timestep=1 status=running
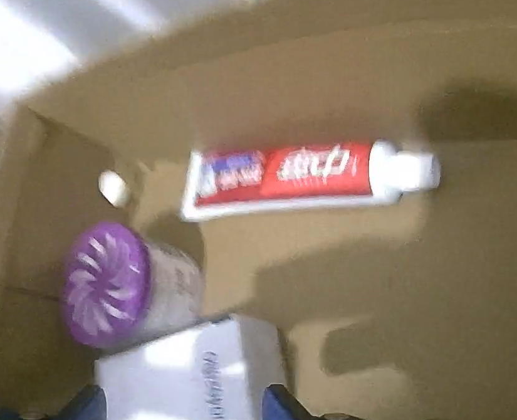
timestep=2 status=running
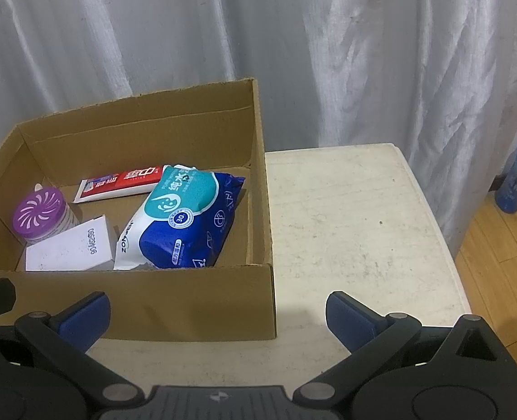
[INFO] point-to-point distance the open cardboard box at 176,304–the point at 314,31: 35 cm
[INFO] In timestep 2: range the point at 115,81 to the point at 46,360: 41 cm
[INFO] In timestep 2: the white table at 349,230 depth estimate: 31 cm
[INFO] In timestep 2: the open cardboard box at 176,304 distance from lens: 21 cm
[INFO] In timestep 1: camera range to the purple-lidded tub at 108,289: 24 cm
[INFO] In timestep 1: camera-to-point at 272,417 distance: 11 cm
